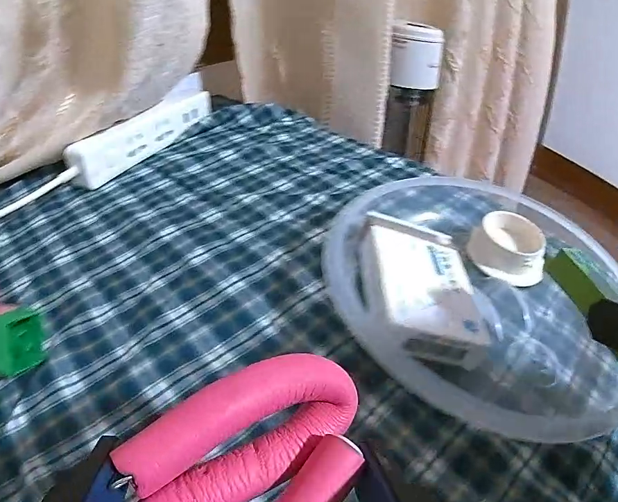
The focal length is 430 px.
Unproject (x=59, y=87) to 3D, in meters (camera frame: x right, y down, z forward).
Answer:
(-0.258, -0.193, 0.387)

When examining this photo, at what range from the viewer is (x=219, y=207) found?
0.340 m

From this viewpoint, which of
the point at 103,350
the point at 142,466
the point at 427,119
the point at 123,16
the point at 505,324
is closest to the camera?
the point at 142,466

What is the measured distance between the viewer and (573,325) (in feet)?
0.843

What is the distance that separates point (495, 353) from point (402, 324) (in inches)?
3.03

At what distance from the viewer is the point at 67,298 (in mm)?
251

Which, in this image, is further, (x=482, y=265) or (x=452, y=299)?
(x=482, y=265)

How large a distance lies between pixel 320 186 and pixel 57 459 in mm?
293

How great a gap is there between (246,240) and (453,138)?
37.54 inches

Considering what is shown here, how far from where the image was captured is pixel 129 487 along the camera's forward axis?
0.284ft

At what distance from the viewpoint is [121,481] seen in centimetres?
8.4

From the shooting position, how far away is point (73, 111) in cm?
37.6

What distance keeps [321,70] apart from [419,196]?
1.070ft

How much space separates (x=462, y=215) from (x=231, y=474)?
0.302 meters

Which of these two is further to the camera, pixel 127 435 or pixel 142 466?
pixel 127 435

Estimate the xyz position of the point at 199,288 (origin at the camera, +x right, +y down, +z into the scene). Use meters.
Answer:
(-0.068, 0.023, 0.261)

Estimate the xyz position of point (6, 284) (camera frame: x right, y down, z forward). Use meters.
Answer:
(-0.223, 0.016, 0.260)

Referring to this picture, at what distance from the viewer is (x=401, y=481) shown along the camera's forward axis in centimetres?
9.0

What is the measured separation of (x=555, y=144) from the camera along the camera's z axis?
2215 mm

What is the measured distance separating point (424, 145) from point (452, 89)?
0.691 feet

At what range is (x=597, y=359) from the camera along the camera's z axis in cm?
23.3

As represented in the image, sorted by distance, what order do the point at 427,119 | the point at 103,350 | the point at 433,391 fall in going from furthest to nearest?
the point at 427,119 > the point at 103,350 > the point at 433,391

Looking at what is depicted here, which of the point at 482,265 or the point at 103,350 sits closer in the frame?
the point at 103,350
